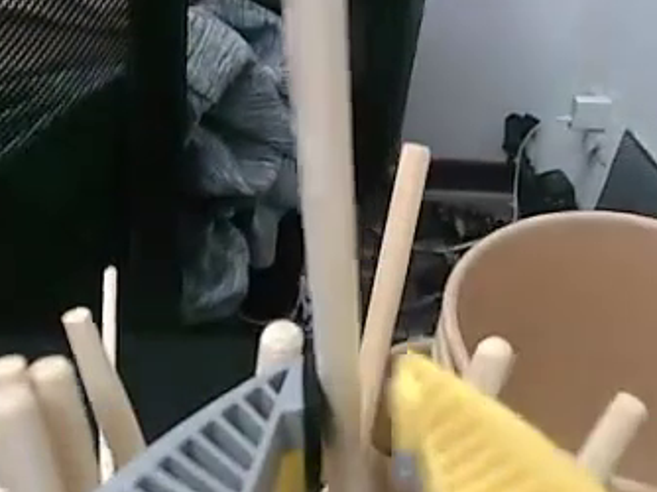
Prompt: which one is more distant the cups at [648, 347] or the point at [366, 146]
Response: The point at [366, 146]

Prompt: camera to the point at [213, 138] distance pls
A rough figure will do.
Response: About 68 centimeters

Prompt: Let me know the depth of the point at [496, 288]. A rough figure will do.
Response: About 20 centimeters

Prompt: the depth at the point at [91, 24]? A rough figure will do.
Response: About 53 centimeters

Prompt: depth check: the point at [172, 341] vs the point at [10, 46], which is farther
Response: The point at [10, 46]

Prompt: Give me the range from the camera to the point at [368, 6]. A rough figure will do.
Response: About 134 centimeters

